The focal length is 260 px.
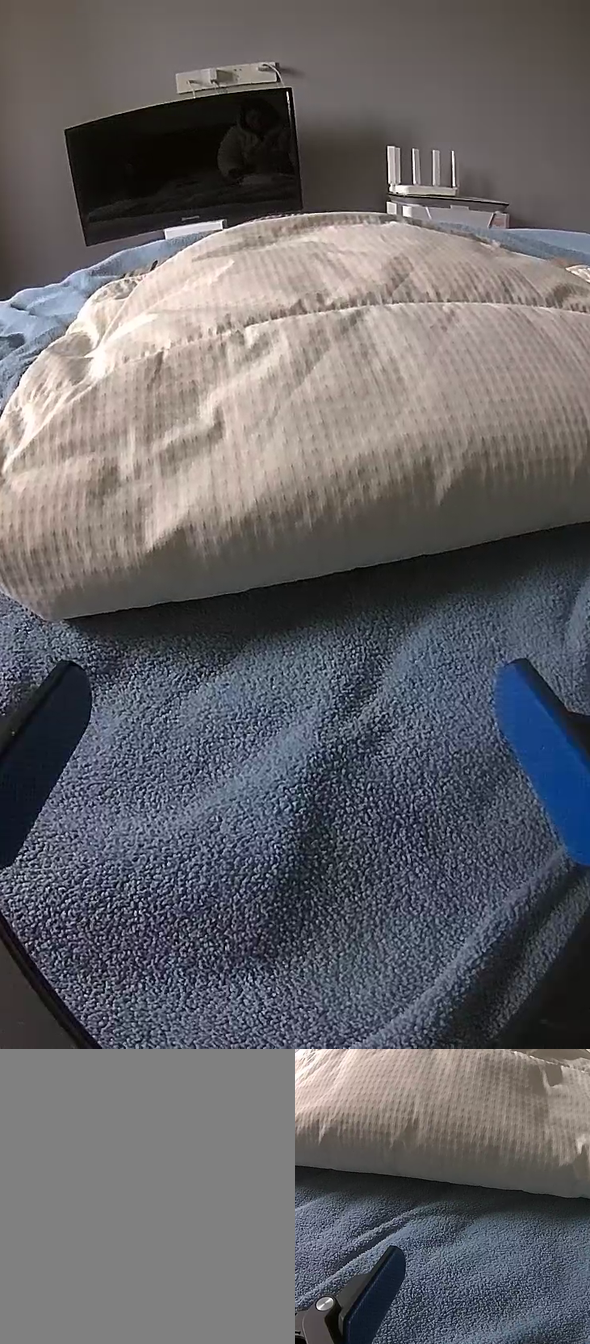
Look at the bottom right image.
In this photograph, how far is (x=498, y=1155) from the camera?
16.5 centimetres

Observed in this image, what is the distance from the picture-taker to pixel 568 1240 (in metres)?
0.167

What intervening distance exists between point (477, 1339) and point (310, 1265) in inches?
4.43

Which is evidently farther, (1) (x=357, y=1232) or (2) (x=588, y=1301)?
(1) (x=357, y=1232)

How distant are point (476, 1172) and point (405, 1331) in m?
0.111

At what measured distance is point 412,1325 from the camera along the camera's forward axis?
0.135 metres

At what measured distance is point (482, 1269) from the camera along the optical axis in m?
0.154

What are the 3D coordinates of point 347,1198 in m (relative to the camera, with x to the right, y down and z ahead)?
(-0.073, 0.003, 0.191)

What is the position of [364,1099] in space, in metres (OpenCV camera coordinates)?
(-0.059, -0.066, 0.174)

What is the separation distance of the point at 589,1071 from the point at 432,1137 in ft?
0.557

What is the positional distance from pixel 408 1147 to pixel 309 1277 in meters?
0.108

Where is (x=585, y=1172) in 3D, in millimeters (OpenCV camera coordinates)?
(100, -16, 165)

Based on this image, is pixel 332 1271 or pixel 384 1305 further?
pixel 332 1271

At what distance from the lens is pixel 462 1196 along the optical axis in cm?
18.9

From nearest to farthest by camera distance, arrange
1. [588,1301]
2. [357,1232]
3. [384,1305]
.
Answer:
[384,1305] → [588,1301] → [357,1232]

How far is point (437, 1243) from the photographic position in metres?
0.168

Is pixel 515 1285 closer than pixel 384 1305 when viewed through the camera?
No

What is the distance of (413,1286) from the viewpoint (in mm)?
149

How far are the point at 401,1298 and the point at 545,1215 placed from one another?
0.383 feet

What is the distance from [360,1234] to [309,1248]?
0.135ft

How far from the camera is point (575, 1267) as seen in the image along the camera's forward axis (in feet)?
0.502

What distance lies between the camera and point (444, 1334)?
0.130 m

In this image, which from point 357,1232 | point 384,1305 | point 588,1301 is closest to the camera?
point 384,1305
